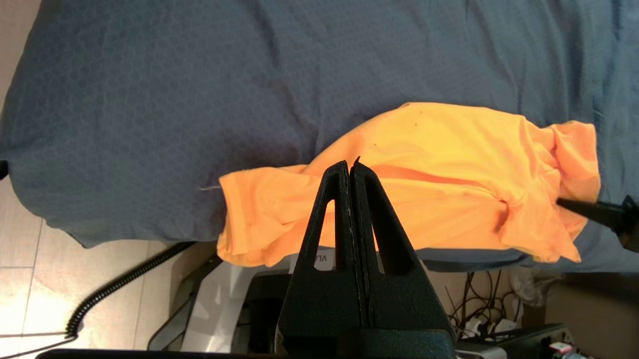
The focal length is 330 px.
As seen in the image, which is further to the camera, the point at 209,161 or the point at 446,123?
the point at 446,123

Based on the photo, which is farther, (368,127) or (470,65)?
(470,65)

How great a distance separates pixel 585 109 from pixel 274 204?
0.517 metres

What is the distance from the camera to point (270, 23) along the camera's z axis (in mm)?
263

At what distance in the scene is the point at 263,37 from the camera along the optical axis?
26.1 centimetres

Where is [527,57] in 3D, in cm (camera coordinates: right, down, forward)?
(28.2, -17.3, 43.4)

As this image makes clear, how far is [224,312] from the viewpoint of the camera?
0.590 m

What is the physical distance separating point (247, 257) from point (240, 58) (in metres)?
0.163

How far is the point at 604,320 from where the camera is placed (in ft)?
3.640

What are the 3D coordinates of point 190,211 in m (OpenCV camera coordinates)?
(-0.112, 0.023, 0.280)

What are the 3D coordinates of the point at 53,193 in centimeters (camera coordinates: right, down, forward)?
(-20.1, 0.7, 24.2)

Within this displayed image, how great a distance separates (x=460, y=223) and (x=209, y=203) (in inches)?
11.44

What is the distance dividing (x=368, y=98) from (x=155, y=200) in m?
0.212

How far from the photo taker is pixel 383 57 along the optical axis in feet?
1.056

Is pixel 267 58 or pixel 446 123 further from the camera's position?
pixel 446 123

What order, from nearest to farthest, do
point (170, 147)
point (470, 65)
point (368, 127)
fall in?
point (170, 147) → point (368, 127) → point (470, 65)

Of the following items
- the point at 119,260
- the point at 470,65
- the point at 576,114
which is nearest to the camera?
the point at 470,65

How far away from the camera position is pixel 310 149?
294 mm

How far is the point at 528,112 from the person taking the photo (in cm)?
44.5

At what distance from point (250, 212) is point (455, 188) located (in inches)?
9.15

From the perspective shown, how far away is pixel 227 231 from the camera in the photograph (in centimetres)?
24.4

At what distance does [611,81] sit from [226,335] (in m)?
0.789

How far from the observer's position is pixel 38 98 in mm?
220
